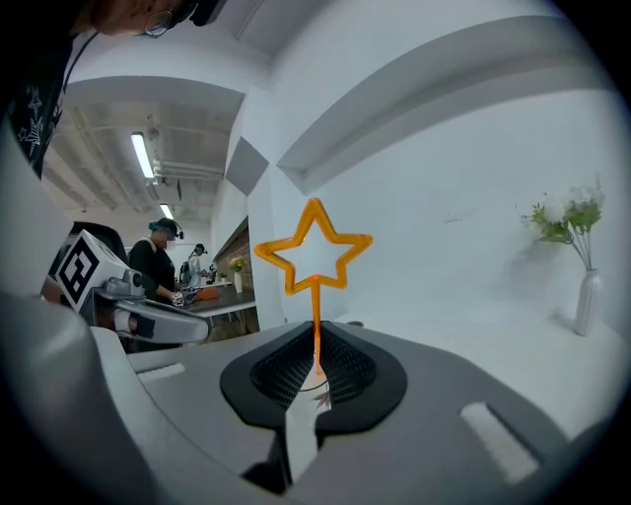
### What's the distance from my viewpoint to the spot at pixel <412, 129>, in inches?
13.3 inches

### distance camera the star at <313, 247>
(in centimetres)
72.0 centimetres

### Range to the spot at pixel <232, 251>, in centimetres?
224.1 centimetres

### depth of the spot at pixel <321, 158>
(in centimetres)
64.1 centimetres

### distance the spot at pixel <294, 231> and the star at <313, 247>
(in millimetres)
119 millimetres

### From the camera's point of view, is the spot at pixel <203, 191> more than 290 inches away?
no

